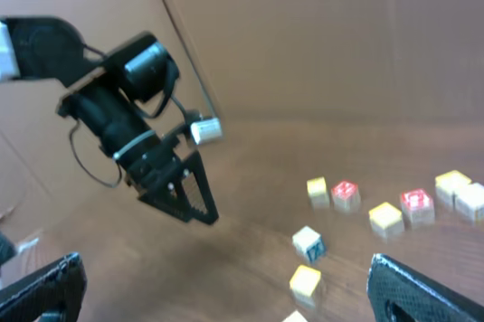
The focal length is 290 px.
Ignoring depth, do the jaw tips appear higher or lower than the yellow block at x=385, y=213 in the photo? lower
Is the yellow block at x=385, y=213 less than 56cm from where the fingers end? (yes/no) yes
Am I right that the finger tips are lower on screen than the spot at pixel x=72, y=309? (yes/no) no
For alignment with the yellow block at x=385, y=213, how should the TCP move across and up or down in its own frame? right 21.3cm; down 15.5cm
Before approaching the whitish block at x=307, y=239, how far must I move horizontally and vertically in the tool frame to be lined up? right 11.1cm; down 19.5cm
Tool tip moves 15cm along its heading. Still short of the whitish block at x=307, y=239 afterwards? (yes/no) yes
